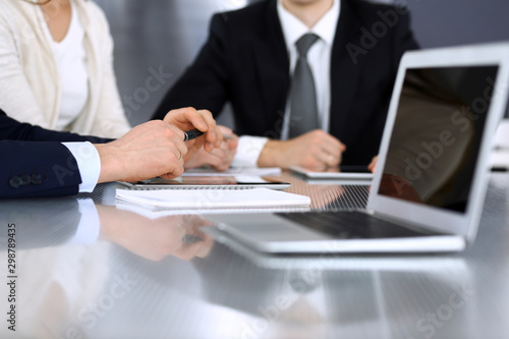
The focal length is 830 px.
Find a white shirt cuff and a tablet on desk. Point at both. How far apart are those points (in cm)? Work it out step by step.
White shirt cuff: at (86, 164), depth ≈ 115.7 cm
Tablet on desk: at (210, 183), depth ≈ 125.7 cm
Difference across the image ≈ 17.0 cm
Depth difference = 125.7 − 115.7 = 10.0 cm
Straight-line distance = √(difference across the image² + depth difference²) = √(17.0² + 10.0²) = 19.7 cm
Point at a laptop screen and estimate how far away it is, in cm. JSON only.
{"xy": [438, 135], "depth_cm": 92.2}
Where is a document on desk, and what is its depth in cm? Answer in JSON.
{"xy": [211, 199], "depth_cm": 108.2}
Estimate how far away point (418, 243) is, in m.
0.829
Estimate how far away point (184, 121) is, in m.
1.449
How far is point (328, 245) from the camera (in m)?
0.818
